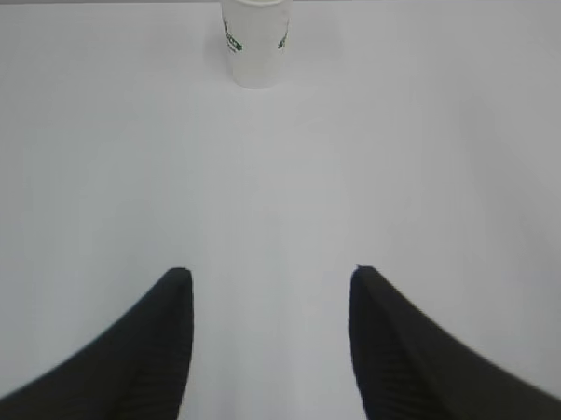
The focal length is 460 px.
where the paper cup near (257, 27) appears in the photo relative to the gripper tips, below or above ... Above.
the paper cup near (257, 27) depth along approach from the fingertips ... 371 millimetres.
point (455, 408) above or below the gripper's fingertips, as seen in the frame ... Below.
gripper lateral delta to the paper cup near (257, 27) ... Left 10 millimetres.
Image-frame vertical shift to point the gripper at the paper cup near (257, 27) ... Up.
